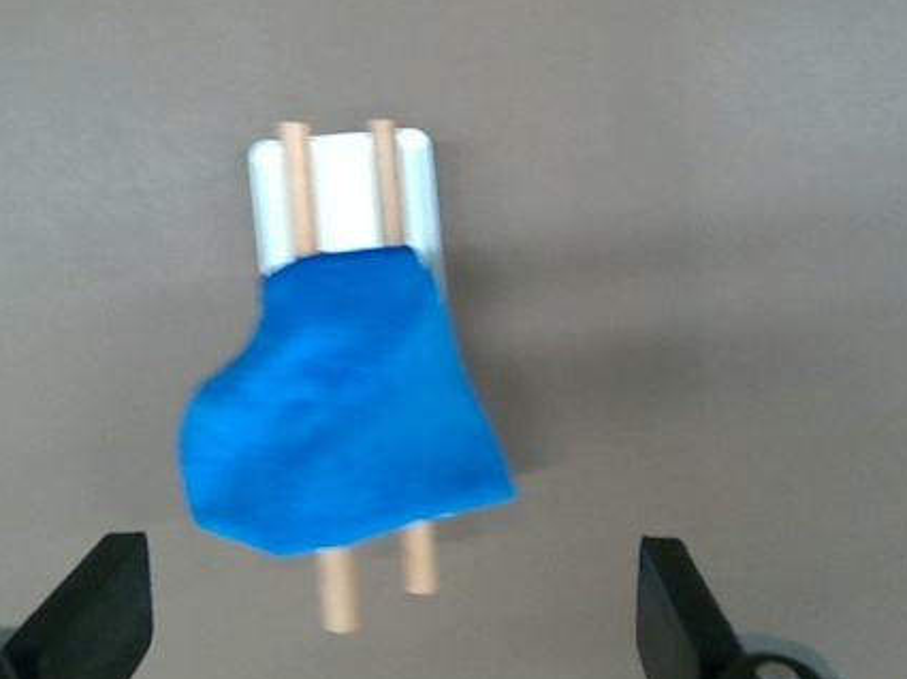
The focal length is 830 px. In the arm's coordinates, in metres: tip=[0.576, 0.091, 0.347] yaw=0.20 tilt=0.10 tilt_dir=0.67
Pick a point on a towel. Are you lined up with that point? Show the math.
Towel: at (338, 436)
Spot straight below the gripper: (381, 393)
Offset right in the image ≈ -0.020 m
Offset up in the image ≈ -0.018 m
Image right, in the arm's axes = (cos(yaw), sin(yaw)) = (cos(0.20), sin(0.20)) = (0.980, 0.199)
Image up, in the arm's axes = (-sin(yaw), cos(yaw)) = (-0.199, 0.980)
Move = offset right * image right + offset up * image up = -0.020 * (0.980, 0.199) + (-0.018) * (-0.199, 0.980) = (-0.016, -0.022) m
New position = tip + move = (0.576, 0.091) + (-0.016, -0.022) = (0.560, 0.069) m
Length of the move = sqrt((-0.016)^2 + (-0.022)^2) = 0.027 m
Lined up (within 0.02 m)? 0.027 >= 0.02, so no
